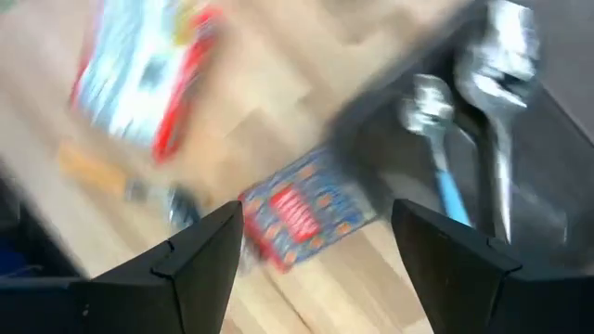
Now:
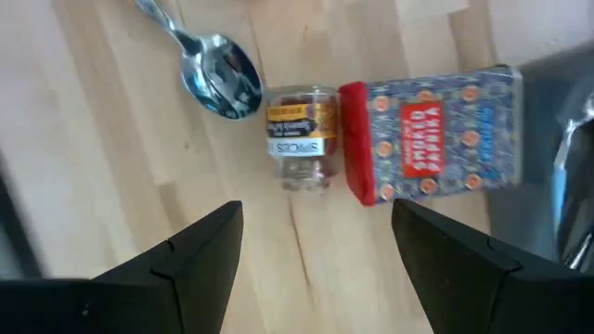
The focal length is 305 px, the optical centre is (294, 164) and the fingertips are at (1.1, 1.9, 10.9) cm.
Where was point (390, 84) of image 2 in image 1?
[255, 190]
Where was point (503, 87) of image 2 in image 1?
[326, 156]
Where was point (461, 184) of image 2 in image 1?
[337, 233]
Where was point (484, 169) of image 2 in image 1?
[345, 217]
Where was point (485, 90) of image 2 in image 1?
[316, 164]
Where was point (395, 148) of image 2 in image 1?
[279, 227]
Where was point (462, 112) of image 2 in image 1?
[309, 185]
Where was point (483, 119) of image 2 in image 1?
[324, 184]
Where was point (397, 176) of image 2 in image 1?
[292, 244]
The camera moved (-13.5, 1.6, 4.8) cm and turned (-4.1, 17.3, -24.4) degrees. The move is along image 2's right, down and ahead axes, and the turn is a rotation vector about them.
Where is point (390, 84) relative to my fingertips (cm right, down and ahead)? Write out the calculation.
In image 1: (255, 190)
Lens distortion: small
Corrected for the turn = (255, 190) rotated by (4.1, -17.3, 24.4) degrees = (154, 129)
Parallax in x = 154 − 390 = -236 px
Pixels from centre = 154 − 294 = -140 px
Depth = (focal length × move right − pixels from centre × move ahead) / parallax = (305 × (-13.5) − (-140) × 4.8) / (-236) = (-4117.5 − (-672)) / (-236) = -3445.5 / (-236) = 14.6 cm
Right of the camera = (x − centre x) × depth / focal length = (390 − 294) × 14.6 / 305 = 4.6 cm
Down from the camera = (y − centre y) × depth / focal length = (84 − 164) × 14.6 / 305 = -3.8 cm
Offset = (right, down, depth) − fingertips = (4.6, -3.8, 14.6) − (1.1, 1.9, 10.9) = (3.5, -5.7, 3.7) cm
Between the fingers? no
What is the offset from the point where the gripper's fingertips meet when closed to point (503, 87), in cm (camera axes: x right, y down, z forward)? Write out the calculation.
In image 1: (326, 156)
Lens distortion: small
Corrected for the turn = (326, 156) rotated by (4.1, -17.3, 24.4) degrees = (241, 129)
Parallax in x = 241 − 503 = -262 px
Pixels from centre = 241 − 294 = -53 px
Depth = (focal length × move right − pixels from centre × move ahead) / parallax = (305 × (-13.5) − (-53) × 4.8) / (-262) = (-4117.5 − (-254.4)) / (-262) = -3863.1 / (-262) = 14.7 cm
Right of the camera ≈ 10.2 cm
Down from the camera ≈ -3.8 cm
Offset = (right, down, depth) − fingertips = (10.2, -3.8, 14.7) − (1.1, 1.9, 10.9) = (9.1, -5.7, 3.8) cm
Between the fingers? no
